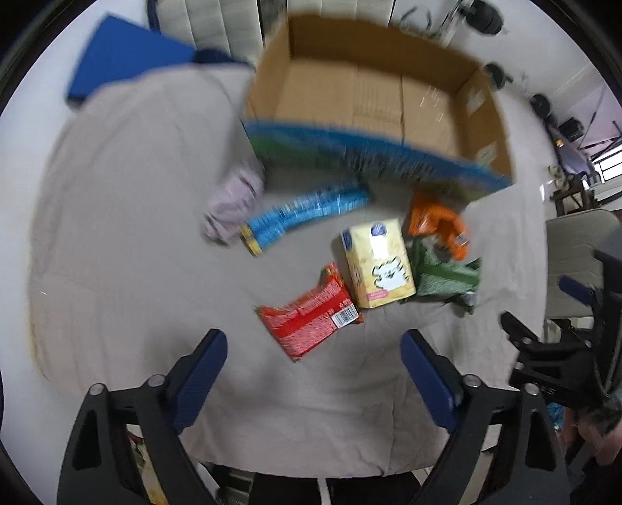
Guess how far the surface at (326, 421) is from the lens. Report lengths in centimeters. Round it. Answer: 26 cm
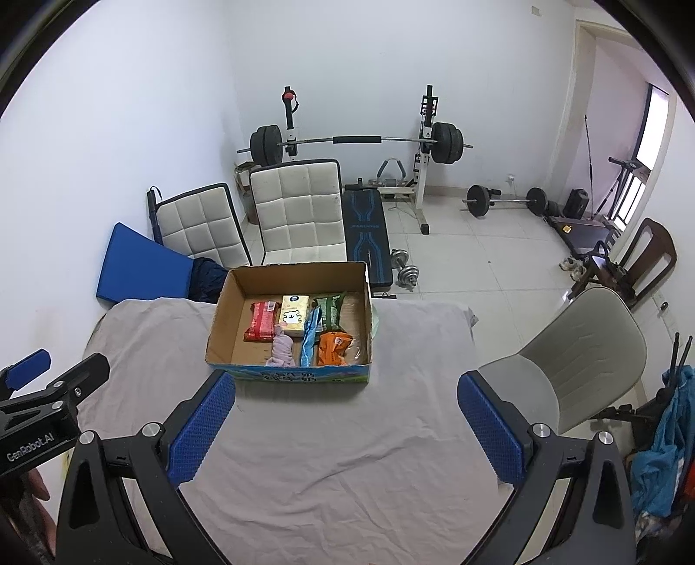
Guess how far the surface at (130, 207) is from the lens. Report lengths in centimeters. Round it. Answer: 76 cm
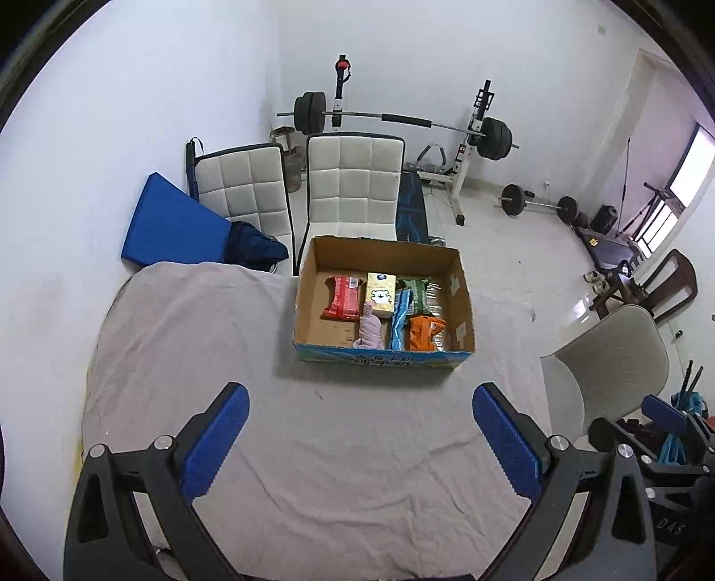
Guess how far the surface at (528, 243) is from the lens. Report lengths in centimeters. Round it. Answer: 188 cm
